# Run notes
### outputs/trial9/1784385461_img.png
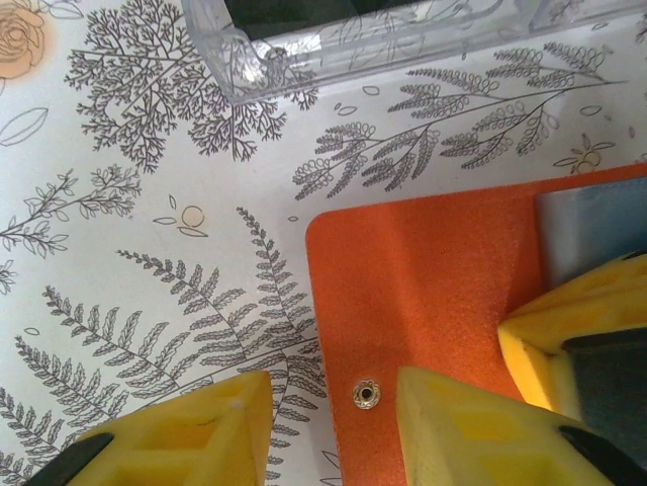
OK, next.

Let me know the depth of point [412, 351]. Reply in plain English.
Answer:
From the lens, point [412, 351] is about 11.4 cm away.
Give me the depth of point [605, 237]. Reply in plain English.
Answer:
Relative to the camera, point [605, 237] sits at a depth of 11.1 cm.
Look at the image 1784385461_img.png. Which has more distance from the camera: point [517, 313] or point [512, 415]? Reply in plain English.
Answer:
Of the pair point [512, 415] and point [517, 313], the one farther out is point [517, 313].
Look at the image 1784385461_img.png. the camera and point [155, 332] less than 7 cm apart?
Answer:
no
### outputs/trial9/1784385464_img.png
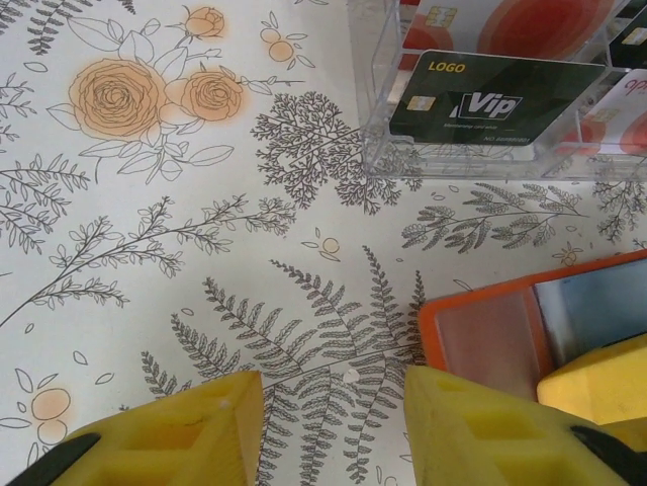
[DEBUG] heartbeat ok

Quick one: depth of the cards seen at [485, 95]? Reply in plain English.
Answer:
The z-distance from the camera to the cards seen at [485, 95] is 17.3 cm.
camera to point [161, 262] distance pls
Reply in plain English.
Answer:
The estimated depth of point [161, 262] from the camera is 16.5 cm.
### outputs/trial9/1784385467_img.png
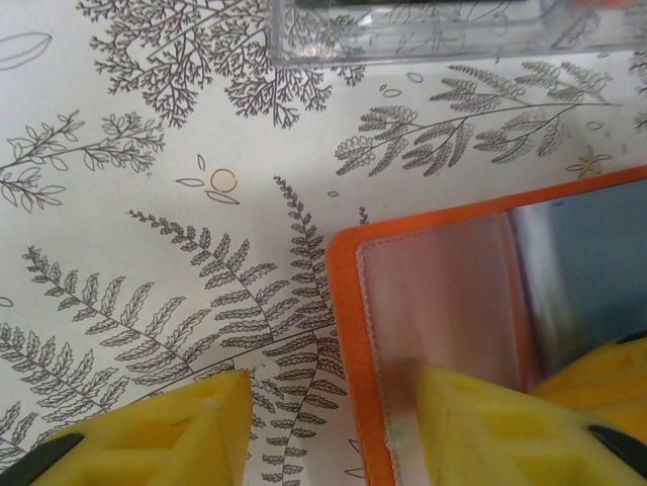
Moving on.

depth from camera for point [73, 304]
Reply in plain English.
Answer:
The range from the camera to point [73, 304] is 11.0 cm.
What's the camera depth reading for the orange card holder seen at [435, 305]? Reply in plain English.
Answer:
The z-distance from the camera to the orange card holder seen at [435, 305] is 11.4 cm.
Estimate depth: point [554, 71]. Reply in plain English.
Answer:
From where the picture was taken, point [554, 71] is about 14.1 cm away.
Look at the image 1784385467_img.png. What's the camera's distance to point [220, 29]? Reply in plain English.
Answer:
In camera coordinates, point [220, 29] has a depth of 12.1 cm.
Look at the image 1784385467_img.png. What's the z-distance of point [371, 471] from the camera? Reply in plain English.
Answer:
From where the picture was taken, point [371, 471] is about 10.7 cm away.
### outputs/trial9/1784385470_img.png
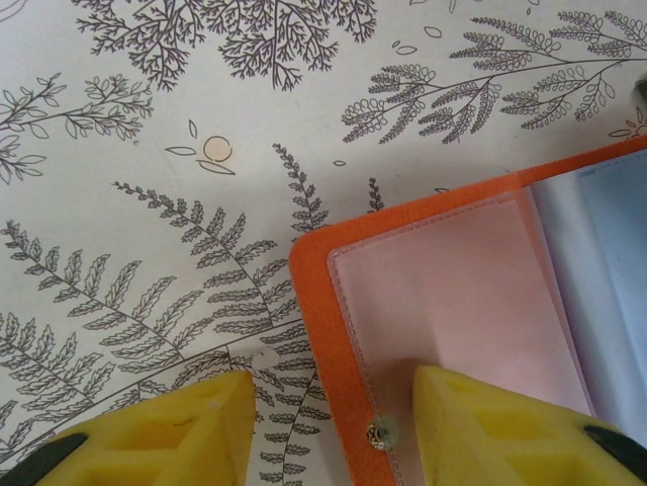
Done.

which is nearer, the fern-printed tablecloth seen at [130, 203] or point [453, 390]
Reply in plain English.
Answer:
Comparing the fern-printed tablecloth seen at [130, 203] and point [453, 390], the smaller distance from the camera belongs to point [453, 390].
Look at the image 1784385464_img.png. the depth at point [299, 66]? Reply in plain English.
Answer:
Relative to the camera, point [299, 66] sits at a depth of 19.8 cm.
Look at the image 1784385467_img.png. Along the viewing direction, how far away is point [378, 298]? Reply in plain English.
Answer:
Seen from the camera, point [378, 298] lies at a depth of 10.5 cm.
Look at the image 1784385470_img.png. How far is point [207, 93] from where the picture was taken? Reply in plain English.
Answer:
Seen from the camera, point [207, 93] lies at a depth of 10.8 cm.
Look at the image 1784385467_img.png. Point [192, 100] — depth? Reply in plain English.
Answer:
From the lens, point [192, 100] is about 11.9 cm away.
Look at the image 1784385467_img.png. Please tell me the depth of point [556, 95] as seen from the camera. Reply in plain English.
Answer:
Seen from the camera, point [556, 95] lies at a depth of 14.1 cm.
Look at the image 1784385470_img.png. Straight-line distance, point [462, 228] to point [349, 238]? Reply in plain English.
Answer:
Going straight from point [462, 228] to point [349, 238] covers 3.0 cm.
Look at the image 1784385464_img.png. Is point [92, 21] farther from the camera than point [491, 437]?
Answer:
yes
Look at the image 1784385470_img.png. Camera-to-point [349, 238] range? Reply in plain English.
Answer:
Point [349, 238] has a depth from the camera of 9.6 cm.
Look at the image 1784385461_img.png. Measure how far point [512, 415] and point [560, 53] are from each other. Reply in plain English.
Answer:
The Euclidean distance from point [512, 415] to point [560, 53] measures 11.7 cm.
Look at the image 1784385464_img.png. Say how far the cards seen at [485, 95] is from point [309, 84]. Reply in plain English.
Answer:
The distance separating the cards seen at [485, 95] and point [309, 84] is roughly 8.4 cm.
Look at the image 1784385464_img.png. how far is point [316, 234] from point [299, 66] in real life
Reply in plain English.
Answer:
The 3D distance between point [299, 66] and point [316, 234] comes to 8.7 cm.
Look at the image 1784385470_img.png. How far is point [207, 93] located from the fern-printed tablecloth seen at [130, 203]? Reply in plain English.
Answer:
Measured in 3D, the distance from point [207, 93] to the fern-printed tablecloth seen at [130, 203] is 3.6 cm.
